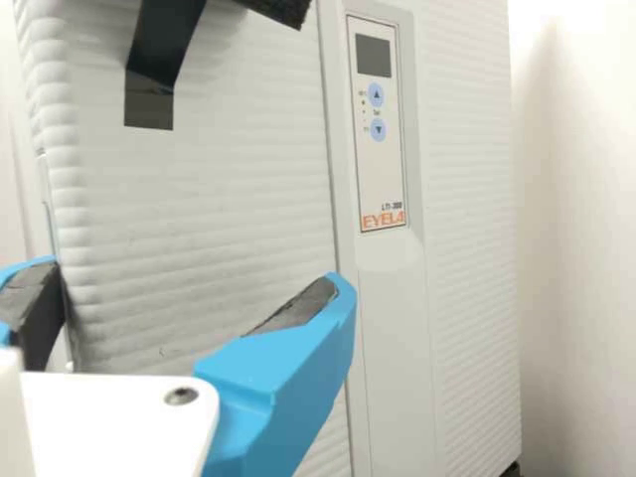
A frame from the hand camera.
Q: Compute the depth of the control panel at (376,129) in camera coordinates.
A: about 7.9 inches
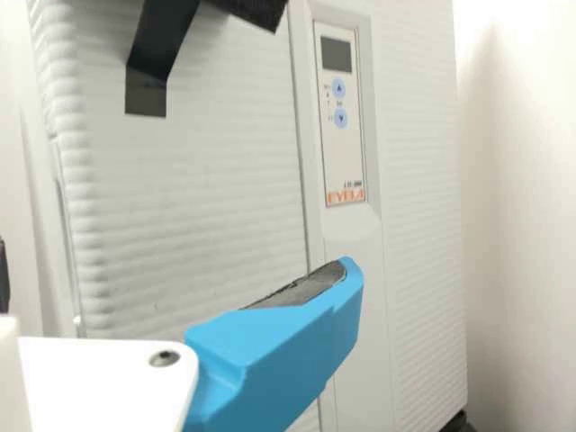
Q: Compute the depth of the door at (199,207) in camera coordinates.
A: about 6.6 inches
